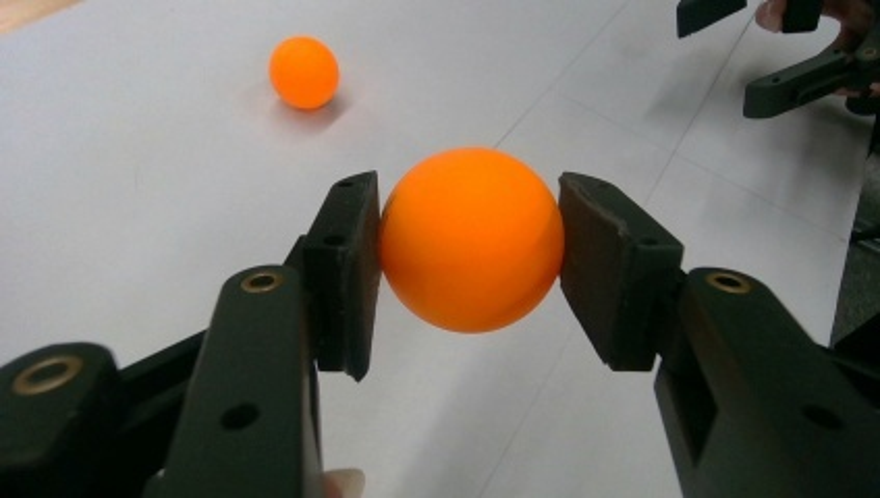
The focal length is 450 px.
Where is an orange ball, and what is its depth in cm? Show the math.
Location: (304, 69)
Edges: (292, 38), (315, 106)
Size in the image = sqrt((315 - 292)^2 + (106 - 38)^2) = 72 px
True size: about 3.9 cm
Depth = focal length * true size / size in the image = 450 * 3.9 / 72 = 24.4 cm
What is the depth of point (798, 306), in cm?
23.6
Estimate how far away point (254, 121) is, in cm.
26.9
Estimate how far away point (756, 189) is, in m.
0.278
